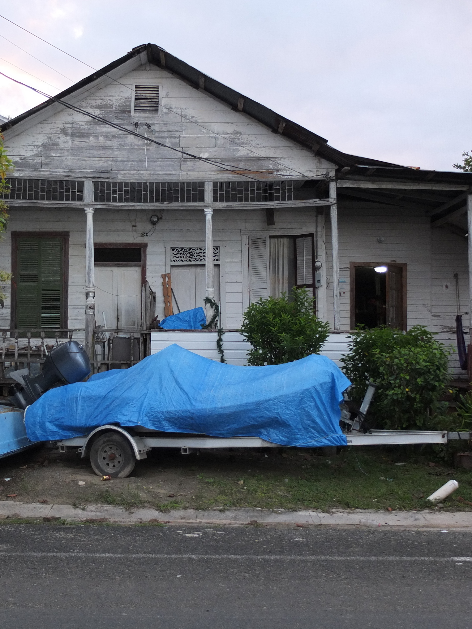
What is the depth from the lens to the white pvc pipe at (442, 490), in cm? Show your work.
Opposite edges: (430, 501), (457, 481)
Physical size across the line of sight ≈ 40.5 cm
Apparent size = √((457 − 430)² + (501 − 481)²) = 34 px
Focal length ≈ 610 px
Depth = focal length × physical size ÷ apparent size = 610 × 40.5 ÷ 34 = 726.6 cm
